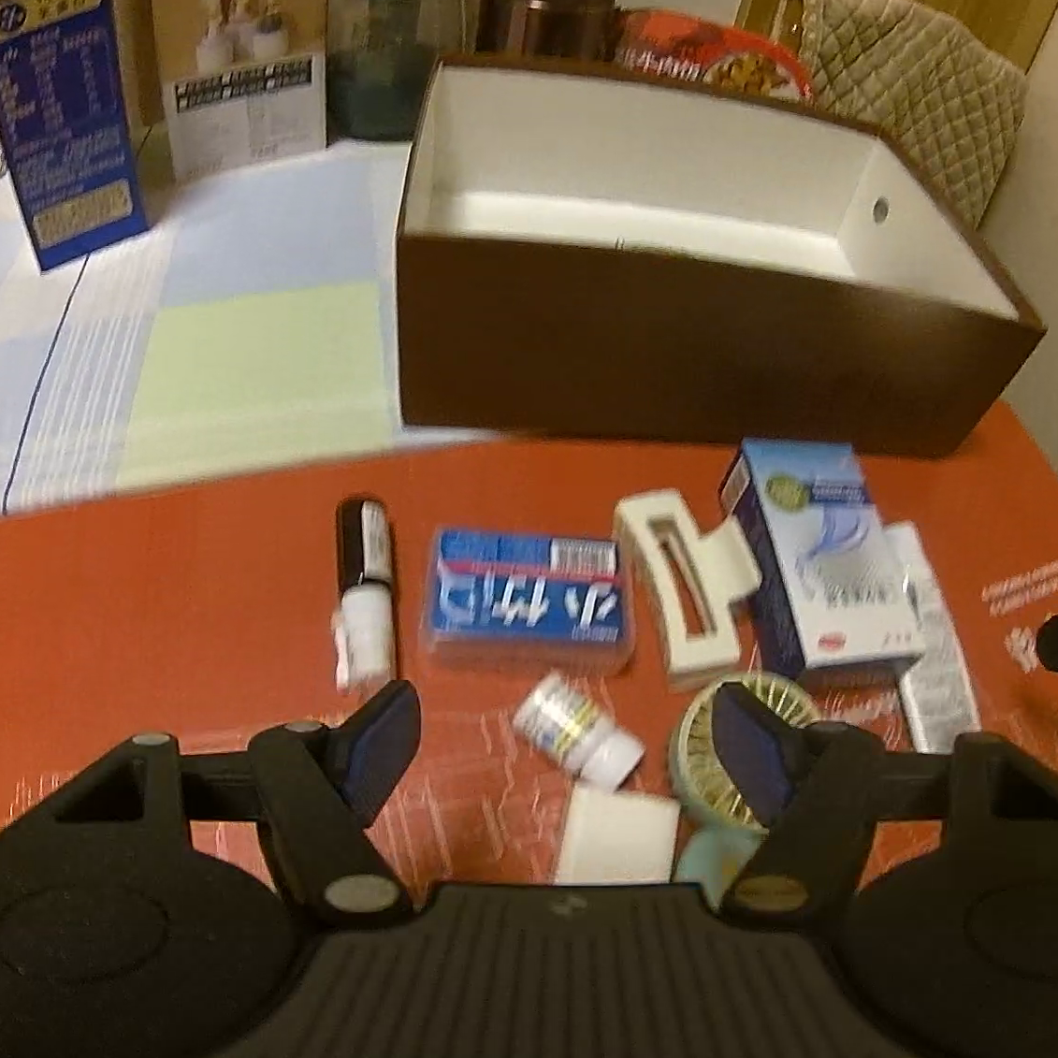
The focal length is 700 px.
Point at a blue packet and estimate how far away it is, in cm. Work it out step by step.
Pixel: (529, 601)
Endpoints: (429, 585), (623, 597)
Size in pixels = sqrt((623 - 429)^2 + (597 - 585)^2) = 194 px
Actual size: about 7.8 cm
Depth = focal length * actual size / size in pixels = 700 * 7.8 / 194 = 28.1 cm
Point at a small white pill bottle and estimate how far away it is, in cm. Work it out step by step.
Pixel: (579, 728)
Endpoints: (528, 695), (629, 777)
Size in pixels = sqrt((629 - 528)^2 + (777 - 695)^2) = 130 px
Actual size: about 4.9 cm
Depth = focal length * actual size / size in pixels = 700 * 4.9 / 130 = 26.4 cm
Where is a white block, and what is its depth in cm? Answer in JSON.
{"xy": [618, 835], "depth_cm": 23.0}
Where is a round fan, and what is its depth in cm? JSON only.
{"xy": [695, 754], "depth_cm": 24.4}
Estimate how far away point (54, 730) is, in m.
0.231
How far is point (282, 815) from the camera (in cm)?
7.3
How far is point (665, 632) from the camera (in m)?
0.287
